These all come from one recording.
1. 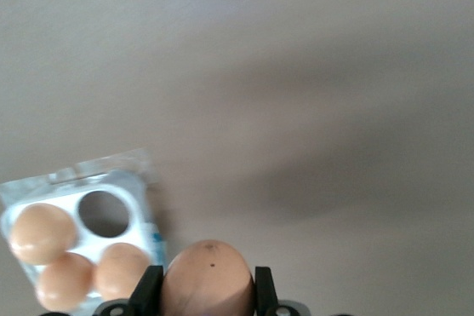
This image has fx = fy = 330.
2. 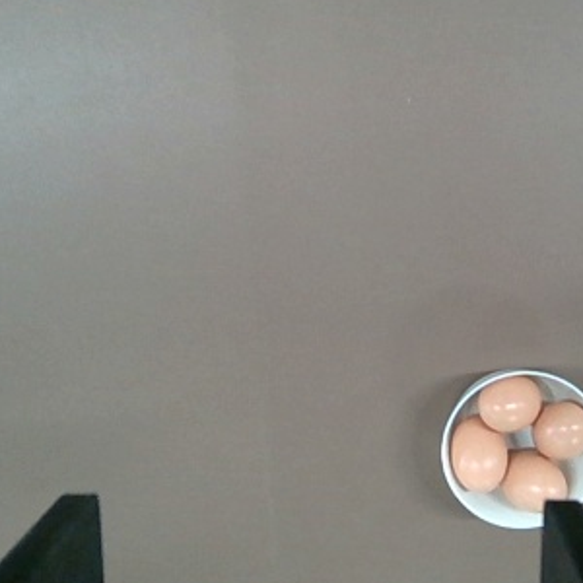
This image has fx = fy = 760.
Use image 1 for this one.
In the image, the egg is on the left.
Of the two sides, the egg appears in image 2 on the right.
